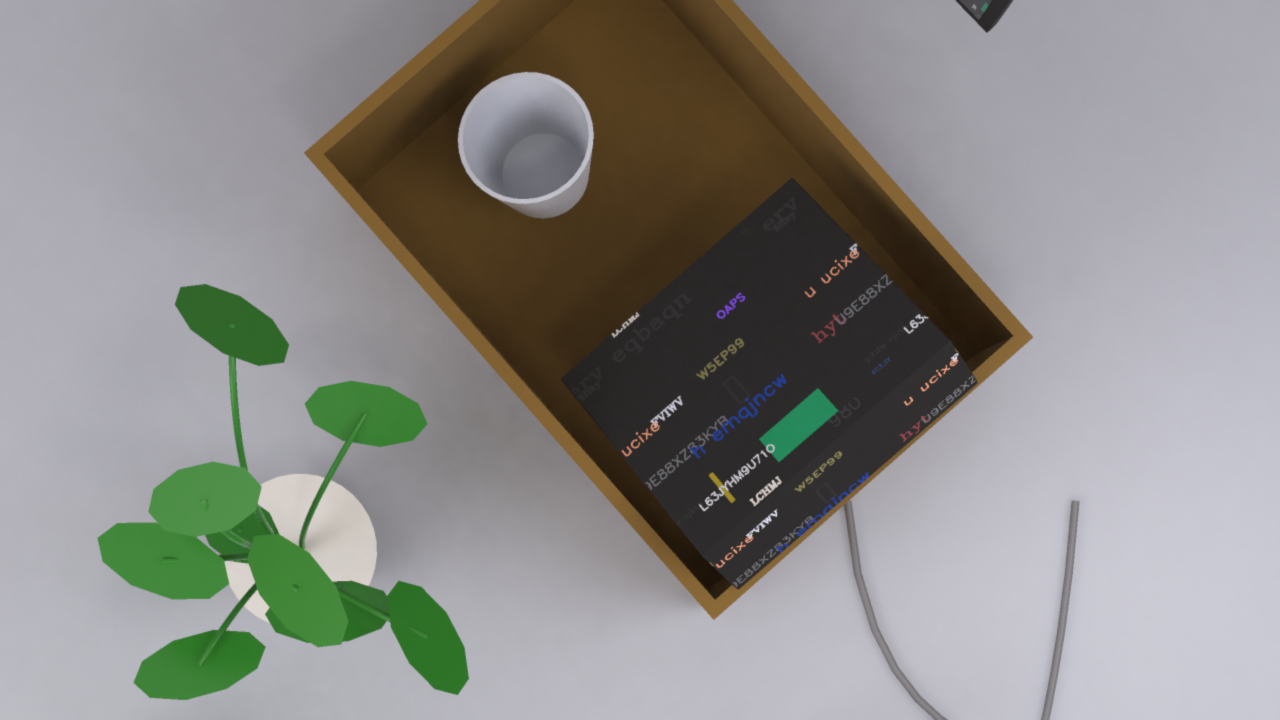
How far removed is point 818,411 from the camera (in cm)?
141.7

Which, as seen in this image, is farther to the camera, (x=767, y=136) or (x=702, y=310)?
(x=767, y=136)

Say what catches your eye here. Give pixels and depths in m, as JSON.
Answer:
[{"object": "box", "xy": [768, 382], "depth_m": 1.440}]

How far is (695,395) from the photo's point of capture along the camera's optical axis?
1.457 metres

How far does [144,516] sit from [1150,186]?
721 mm

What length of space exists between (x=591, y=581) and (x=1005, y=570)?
28.0 centimetres

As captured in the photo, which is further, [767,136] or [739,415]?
[767,136]

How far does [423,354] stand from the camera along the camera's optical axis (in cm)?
163.4

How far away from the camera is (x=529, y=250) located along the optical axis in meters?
1.635

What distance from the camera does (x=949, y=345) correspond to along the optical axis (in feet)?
4.609

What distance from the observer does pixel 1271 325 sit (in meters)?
1.632

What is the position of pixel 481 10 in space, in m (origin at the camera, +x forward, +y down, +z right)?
(1.476, -0.215, -0.098)

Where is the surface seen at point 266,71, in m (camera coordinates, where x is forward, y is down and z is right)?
(1.646, -0.198, -0.256)

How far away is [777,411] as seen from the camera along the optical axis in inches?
56.25

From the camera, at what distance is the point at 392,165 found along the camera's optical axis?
1.639m

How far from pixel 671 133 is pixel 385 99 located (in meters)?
0.243

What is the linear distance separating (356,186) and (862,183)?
35.2 centimetres

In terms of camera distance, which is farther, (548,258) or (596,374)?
(548,258)
